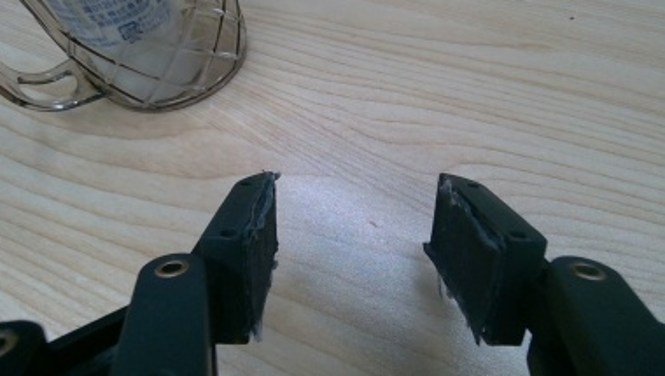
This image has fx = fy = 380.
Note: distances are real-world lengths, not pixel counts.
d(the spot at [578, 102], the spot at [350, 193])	9.3 cm
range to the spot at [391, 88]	15.4 cm
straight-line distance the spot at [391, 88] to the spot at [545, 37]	7.2 cm
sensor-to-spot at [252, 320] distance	7.5 cm
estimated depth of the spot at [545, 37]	16.3 cm
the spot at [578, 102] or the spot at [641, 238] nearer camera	the spot at [641, 238]
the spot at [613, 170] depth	12.8 cm
